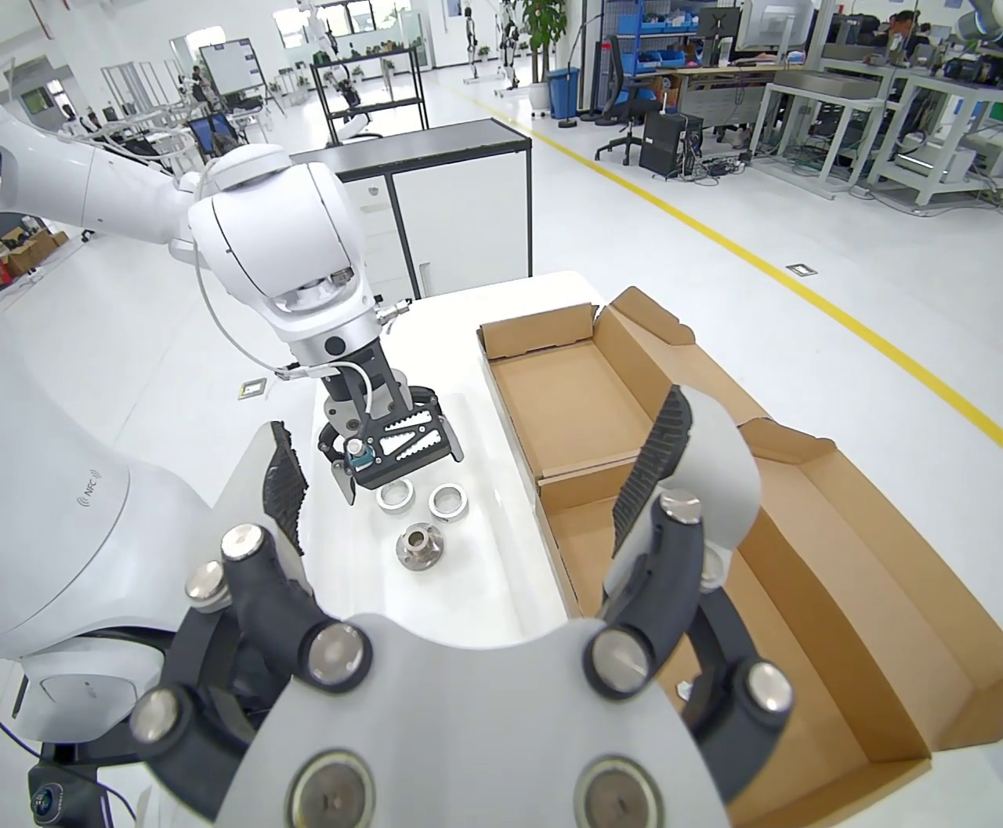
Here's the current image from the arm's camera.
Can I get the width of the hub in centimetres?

5.4 centimetres.

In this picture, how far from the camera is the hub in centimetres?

42.9 centimetres.

